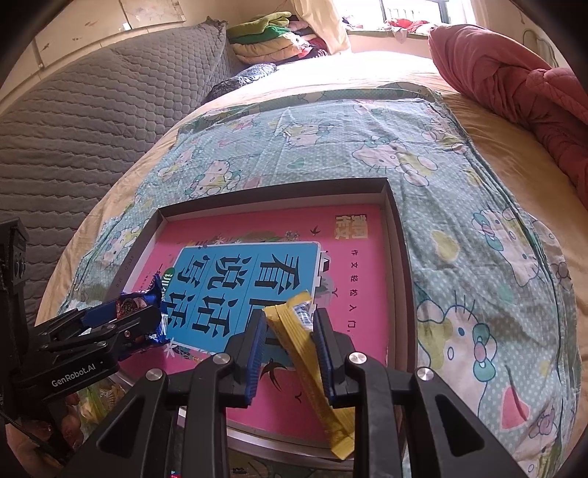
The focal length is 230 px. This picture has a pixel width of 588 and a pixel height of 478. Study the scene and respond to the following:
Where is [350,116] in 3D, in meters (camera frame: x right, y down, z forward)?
(0.111, -0.265, 0.354)

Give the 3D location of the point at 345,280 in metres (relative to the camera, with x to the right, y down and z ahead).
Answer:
(0.042, 0.018, 0.172)

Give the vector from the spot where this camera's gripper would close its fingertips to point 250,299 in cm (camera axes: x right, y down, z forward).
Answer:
(-3.5, -0.2, 5.6)

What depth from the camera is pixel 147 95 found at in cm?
59.4

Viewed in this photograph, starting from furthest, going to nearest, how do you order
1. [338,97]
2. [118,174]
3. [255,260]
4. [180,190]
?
[118,174] → [338,97] → [180,190] → [255,260]

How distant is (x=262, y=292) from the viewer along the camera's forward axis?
0.186 meters

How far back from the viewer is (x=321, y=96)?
43.4 centimetres

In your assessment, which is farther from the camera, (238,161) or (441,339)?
(238,161)

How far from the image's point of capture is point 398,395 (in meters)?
0.062

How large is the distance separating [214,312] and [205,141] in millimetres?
443

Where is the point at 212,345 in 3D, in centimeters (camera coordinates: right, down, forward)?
(-6.3, 7.1, 16.5)

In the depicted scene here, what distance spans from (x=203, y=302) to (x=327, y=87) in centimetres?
59.8

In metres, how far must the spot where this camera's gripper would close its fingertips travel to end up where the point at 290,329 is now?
0.007

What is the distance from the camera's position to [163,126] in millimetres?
699

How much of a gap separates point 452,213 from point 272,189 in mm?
191

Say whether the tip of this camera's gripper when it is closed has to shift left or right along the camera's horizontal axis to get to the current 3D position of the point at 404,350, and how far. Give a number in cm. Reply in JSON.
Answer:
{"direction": "right", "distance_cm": 6.6}

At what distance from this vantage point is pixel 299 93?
454 millimetres

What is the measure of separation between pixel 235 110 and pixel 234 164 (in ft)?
0.993

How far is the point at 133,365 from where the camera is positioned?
16.7 centimetres

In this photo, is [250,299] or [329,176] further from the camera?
[329,176]

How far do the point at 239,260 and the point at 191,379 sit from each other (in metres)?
0.156

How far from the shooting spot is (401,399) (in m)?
0.062

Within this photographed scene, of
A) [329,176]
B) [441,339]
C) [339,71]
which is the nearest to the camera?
[441,339]

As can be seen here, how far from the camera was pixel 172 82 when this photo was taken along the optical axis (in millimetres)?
690

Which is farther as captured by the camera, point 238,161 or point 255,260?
point 238,161

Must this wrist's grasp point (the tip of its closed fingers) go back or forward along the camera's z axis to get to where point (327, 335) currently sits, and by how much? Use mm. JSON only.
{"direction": "back", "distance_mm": 37}

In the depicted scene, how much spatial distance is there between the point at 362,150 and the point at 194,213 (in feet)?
0.800
